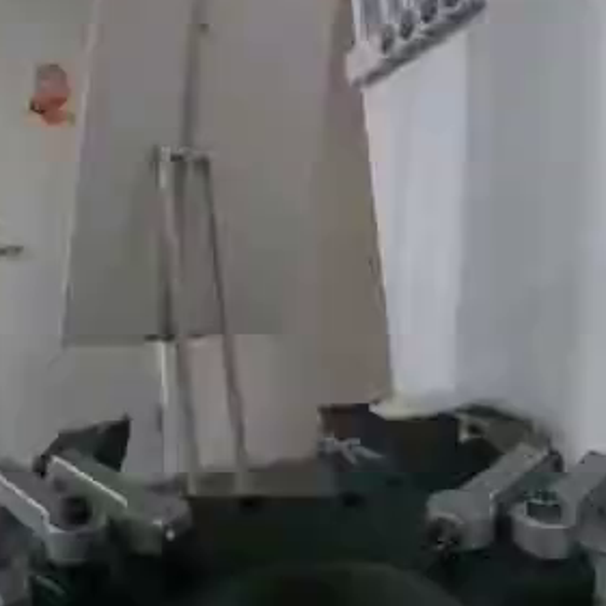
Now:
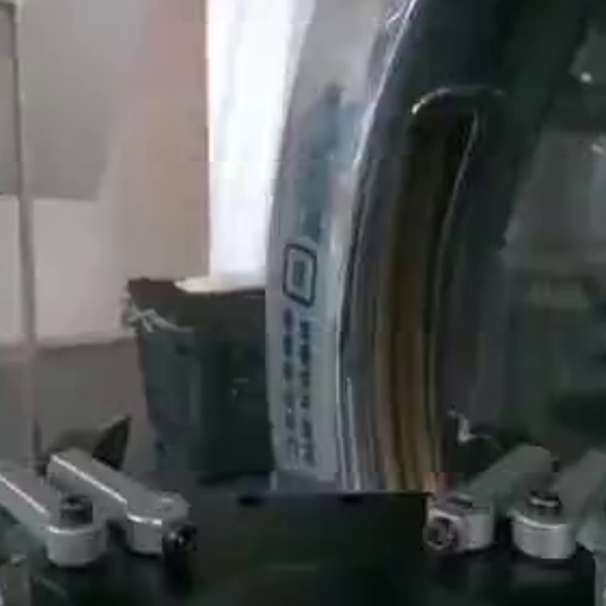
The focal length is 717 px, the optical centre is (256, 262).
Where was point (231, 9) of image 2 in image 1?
[395, 131]
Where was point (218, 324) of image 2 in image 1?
[433, 452]
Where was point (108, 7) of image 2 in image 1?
[289, 149]
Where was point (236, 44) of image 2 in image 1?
[403, 163]
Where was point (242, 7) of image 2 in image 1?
[406, 128]
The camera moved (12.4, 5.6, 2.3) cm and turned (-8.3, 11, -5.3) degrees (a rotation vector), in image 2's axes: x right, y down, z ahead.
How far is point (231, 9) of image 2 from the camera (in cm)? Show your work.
In image 1: (395, 131)
Lens distortion: small
With the camera's turn undone = (395, 131) rotated by (8.3, -11, 5.3) degrees = (275, 31)
Disparity in x = 275 - 231 = 44 px
Pixels from centre = 275 - 256 = 19 px
Depth = (focal length * move right - pixels from centre * move ahead) / disparity = (717 * 12.4 - 19 * 2.3) / 44 = (8890.8 - 43.7) / 44 = 8847.1 / 44 = 201.1 cm
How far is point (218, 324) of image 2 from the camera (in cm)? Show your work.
In image 1: (433, 452)
Lens distortion: small
With the camera's turn undone = (433, 452) rotated by (8.3, -11, 5.3) degrees = (277, 349)
Disparity in x = 277 - 218 = 59 px
Pixels from centre = 277 - 256 = 21 px
Depth = (focal length * move right - pixels from centre * move ahead) / disparity = (717 * 12.4 - 21 * 2.3) / 59 = (8890.8 - 48.3) / 59 = 8842.5 / 59 = 149.9 cm
